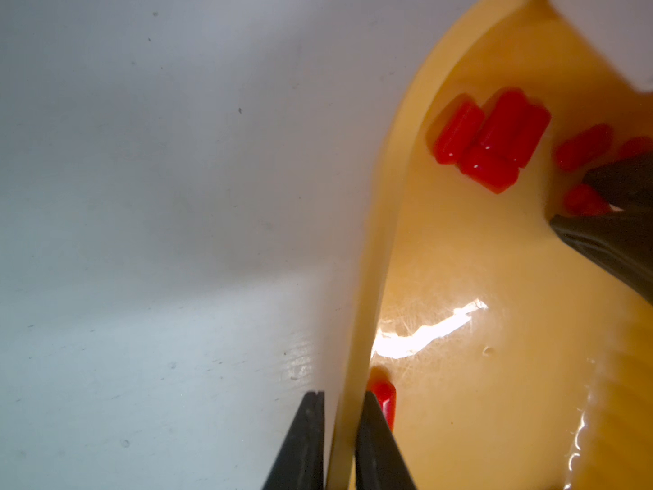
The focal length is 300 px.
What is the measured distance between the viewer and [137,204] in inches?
5.20

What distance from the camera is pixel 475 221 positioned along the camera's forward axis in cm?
13.0

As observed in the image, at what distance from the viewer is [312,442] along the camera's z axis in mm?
73

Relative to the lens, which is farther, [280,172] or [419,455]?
[419,455]

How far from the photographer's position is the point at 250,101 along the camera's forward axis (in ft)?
0.408

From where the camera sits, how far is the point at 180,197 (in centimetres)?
13.2

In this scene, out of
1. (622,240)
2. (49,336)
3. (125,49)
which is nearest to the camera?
(622,240)

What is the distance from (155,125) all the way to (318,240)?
0.080 metres

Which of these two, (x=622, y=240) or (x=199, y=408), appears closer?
(x=622, y=240)

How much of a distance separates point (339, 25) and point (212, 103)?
5.9cm

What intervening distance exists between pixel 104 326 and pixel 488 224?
17.7 cm

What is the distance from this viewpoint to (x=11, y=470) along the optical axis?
0.157m

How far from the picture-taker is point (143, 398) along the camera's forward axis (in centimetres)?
15.1

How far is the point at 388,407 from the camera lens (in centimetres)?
14.0

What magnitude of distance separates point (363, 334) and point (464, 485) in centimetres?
14.5

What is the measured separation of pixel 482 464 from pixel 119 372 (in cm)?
18.6

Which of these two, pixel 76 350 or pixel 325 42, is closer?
pixel 325 42

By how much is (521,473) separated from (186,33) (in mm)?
253

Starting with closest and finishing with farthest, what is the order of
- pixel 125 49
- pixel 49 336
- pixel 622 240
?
1. pixel 622 240
2. pixel 125 49
3. pixel 49 336

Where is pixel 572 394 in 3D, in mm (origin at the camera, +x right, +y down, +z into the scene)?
(127, 72, 152)

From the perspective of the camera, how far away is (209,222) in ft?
0.441

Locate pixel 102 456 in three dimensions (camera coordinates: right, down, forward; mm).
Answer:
(-109, 96, 157)

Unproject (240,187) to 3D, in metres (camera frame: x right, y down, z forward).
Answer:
(-0.037, -0.023, 0.132)
